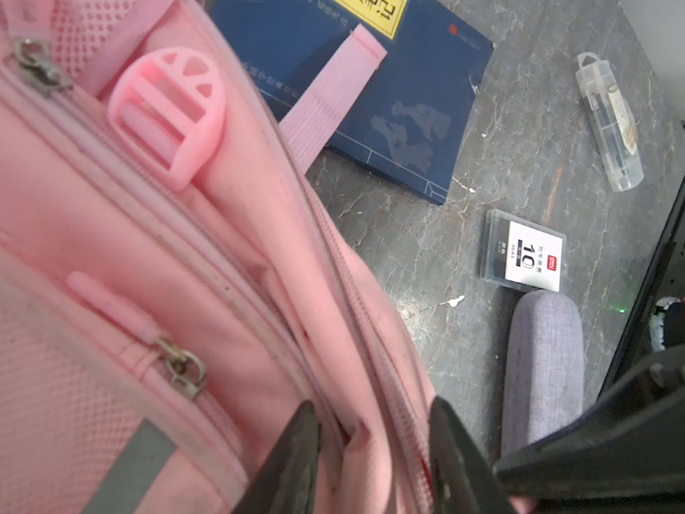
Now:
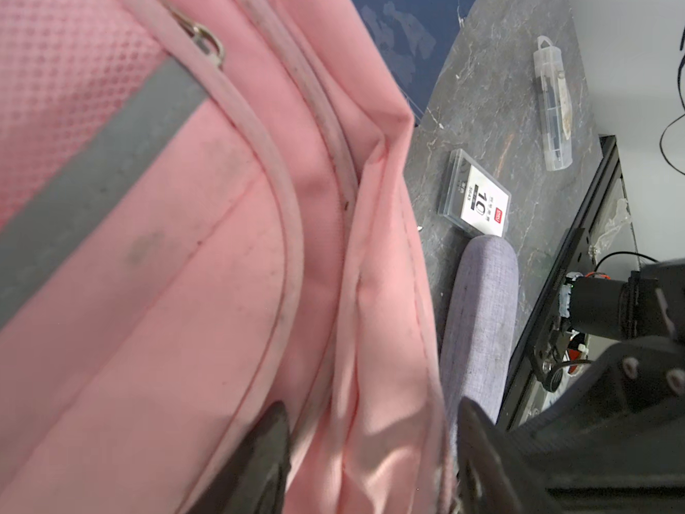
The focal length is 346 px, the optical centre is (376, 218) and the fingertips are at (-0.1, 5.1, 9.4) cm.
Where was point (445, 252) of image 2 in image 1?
[494, 313]
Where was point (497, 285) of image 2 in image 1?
[552, 347]
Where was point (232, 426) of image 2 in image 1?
out of view
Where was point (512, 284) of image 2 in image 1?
[573, 341]
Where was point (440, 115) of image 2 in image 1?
[470, 180]
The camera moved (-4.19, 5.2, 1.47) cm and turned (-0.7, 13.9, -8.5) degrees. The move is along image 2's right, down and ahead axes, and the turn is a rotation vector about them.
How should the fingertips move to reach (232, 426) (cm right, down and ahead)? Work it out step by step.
In image 1: out of view, so can't triangulate
Depth: about 8.6 cm
Right of the camera: about -3.6 cm
Down from the camera: about 4.8 cm
Offset = (right, down, depth) - fingertips = (-3.6, 4.8, 8.6) - (-0.1, 5.1, 9.4) = (-3.5, -0.3, -0.8) cm
Between the fingers? maybe
